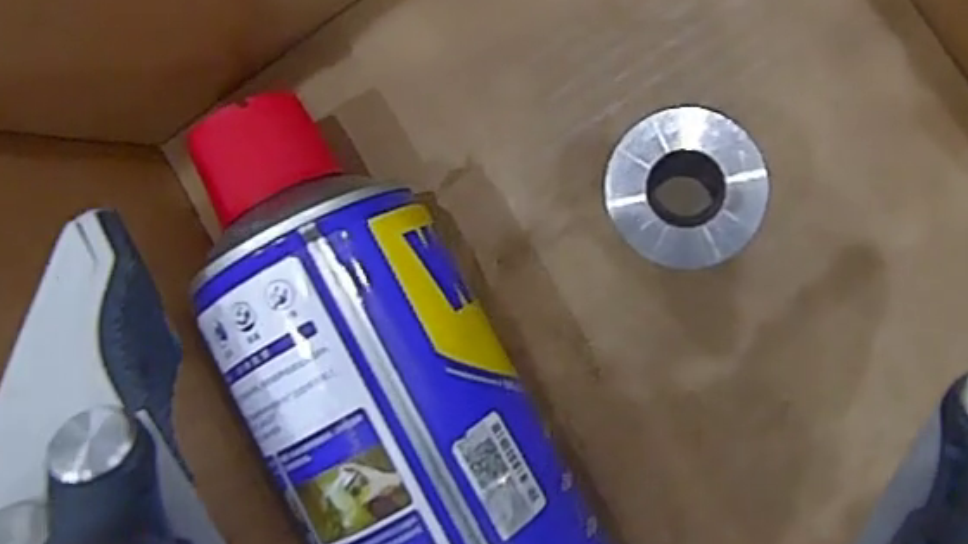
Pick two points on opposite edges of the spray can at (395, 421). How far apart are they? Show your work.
Physical size ≈ 6.1 cm
Opposite edges: (279, 485), (511, 359)
Size in the image = √((511 − 279)² + (485 − 359)²) = 264 px
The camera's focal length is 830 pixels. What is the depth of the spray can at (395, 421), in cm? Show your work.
Depth = focal length × physical size / size in the image = 830 × 6.1 / 264 = 19.2 cm
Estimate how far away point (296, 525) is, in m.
0.213
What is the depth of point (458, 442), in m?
0.188
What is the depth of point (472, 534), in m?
0.183
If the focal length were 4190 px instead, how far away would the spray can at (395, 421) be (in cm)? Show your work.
Depth = focal length × physical size / size in the image = 4190 × 6.1 / 264 = 96.8 cm
